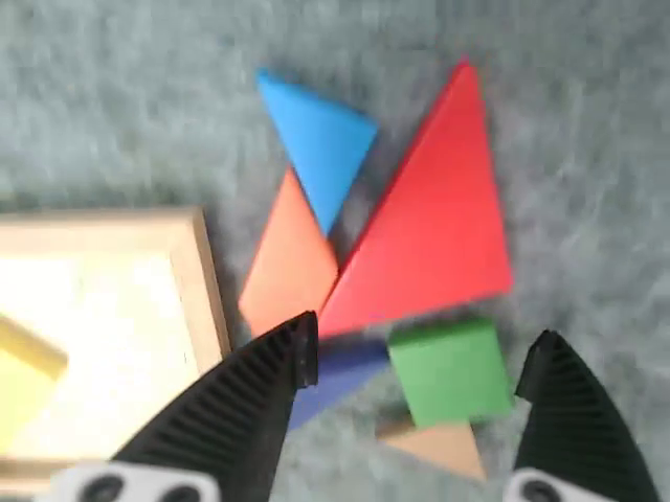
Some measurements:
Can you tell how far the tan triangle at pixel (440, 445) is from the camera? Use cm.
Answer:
Depth: 17.9 cm.
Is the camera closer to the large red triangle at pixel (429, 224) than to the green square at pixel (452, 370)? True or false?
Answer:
true
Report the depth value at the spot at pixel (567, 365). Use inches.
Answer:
It's about 4.2 in away.
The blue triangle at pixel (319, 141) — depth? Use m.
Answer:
Close to 0.127 m.
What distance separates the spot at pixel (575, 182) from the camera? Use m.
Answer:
I'd estimate 0.140 m.
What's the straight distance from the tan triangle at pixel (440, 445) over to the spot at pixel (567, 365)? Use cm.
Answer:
About 8.8 cm.
